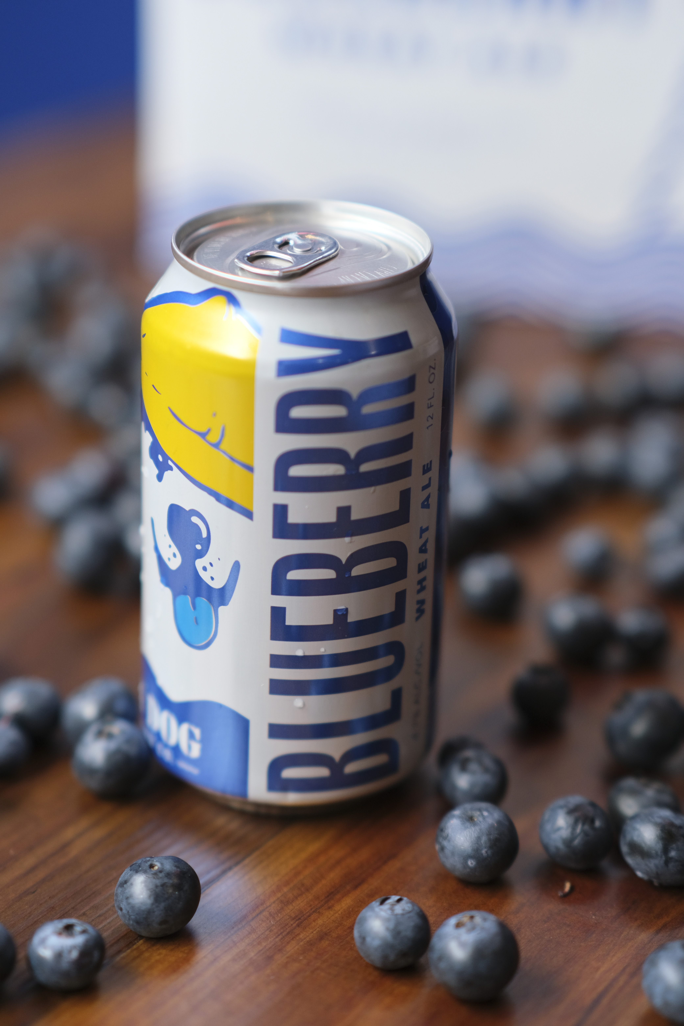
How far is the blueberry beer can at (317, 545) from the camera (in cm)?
51.7
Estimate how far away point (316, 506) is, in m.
0.484
